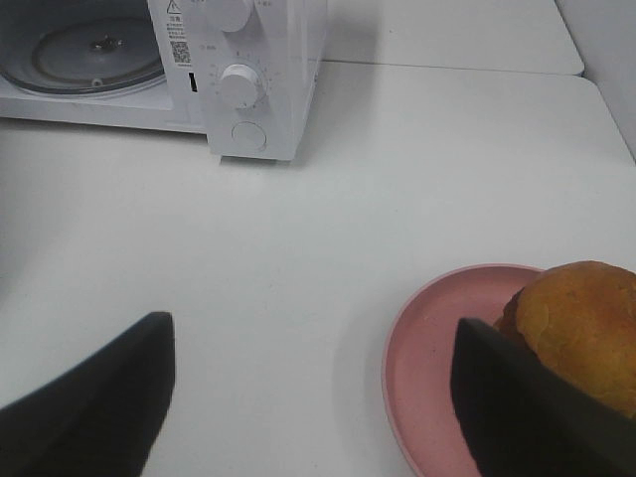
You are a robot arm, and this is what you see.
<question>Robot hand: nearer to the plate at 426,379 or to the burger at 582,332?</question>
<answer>The burger.</answer>
